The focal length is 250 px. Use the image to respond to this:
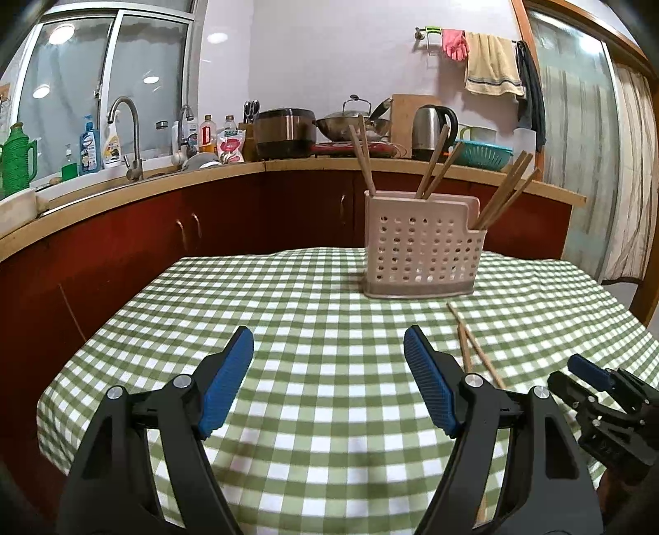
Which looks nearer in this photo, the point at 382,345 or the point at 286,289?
the point at 382,345

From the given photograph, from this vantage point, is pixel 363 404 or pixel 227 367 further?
pixel 363 404

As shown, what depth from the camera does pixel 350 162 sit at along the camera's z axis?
74.9 cm

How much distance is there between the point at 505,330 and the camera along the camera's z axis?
0.273 m

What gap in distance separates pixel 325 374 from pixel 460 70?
1.407 meters

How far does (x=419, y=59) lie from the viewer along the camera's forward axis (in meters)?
0.914

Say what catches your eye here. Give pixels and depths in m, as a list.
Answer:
- green checked table (313,329): 0.301 m
- pale perforated utensil holder (419,251): 0.329 m
- kitchen counter (247,169): 0.802 m

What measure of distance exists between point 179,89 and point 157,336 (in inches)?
60.58

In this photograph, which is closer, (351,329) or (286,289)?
(351,329)

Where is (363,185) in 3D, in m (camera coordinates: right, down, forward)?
(0.108, -0.253, 0.771)

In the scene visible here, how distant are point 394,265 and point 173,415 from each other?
1.044 feet

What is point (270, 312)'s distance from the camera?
1.092ft

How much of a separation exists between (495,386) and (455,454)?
21.2cm

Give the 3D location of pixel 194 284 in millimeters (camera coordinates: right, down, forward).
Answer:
(-240, 34, 406)

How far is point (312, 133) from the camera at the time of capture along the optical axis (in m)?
1.030

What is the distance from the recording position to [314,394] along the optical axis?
0.210 metres

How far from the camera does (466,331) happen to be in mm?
280

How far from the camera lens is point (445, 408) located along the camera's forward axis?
2.57 inches
